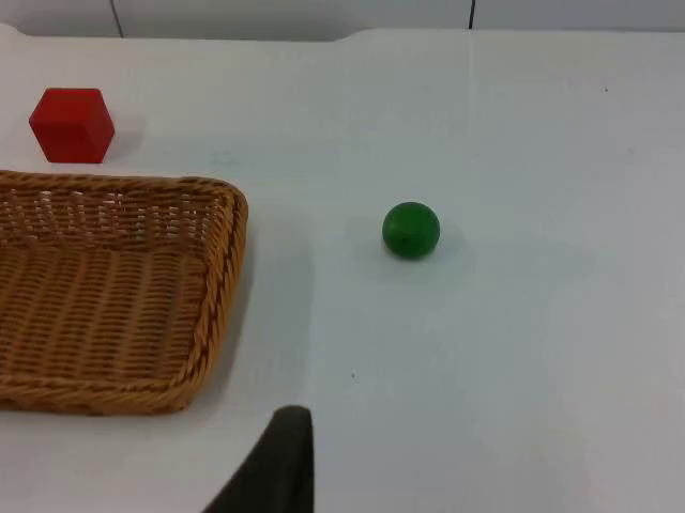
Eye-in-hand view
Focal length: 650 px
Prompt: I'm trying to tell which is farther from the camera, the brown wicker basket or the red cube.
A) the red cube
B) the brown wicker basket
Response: A

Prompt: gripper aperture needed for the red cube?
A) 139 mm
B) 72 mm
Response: B

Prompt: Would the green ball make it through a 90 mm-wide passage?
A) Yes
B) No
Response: A

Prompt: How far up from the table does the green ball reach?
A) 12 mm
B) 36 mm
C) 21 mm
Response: B

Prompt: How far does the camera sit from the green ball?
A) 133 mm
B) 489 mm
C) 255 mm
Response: B

